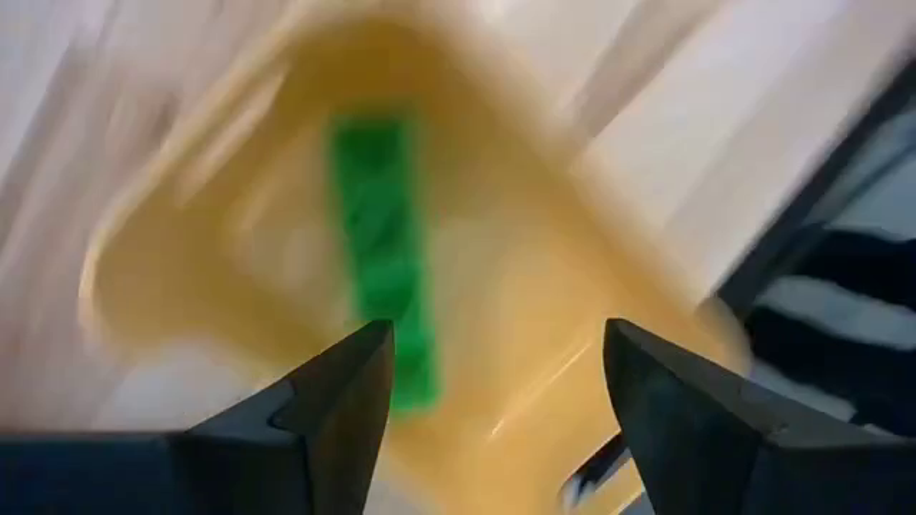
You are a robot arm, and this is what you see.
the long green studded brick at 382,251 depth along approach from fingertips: 9.8cm
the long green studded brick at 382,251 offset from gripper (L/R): 4.5cm left
